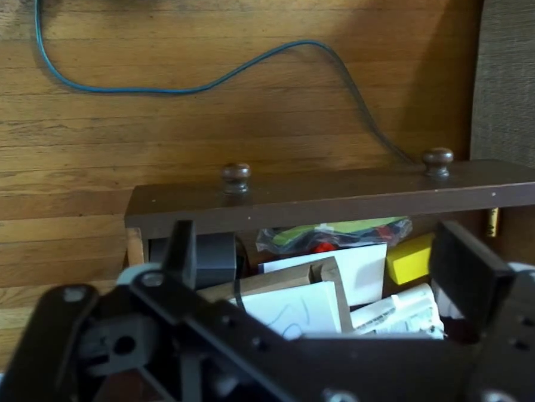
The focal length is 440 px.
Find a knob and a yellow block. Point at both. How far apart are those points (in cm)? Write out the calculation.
Knob: at (437, 157), depth ≈ 39.6 cm
Yellow block: at (408, 254), depth ≈ 42.2 cm
Difference in the image plane ≈ 9.3 cm
Depth difference = 42.2 - 39.6 = 2.6 cm
Straight-line distance = √(difference in the image plane² + depth difference²) = √(9.3² + 2.6²) = 9.7 cm
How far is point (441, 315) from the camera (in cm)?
45.4
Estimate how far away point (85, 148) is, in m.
0.927
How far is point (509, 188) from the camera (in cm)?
36.7
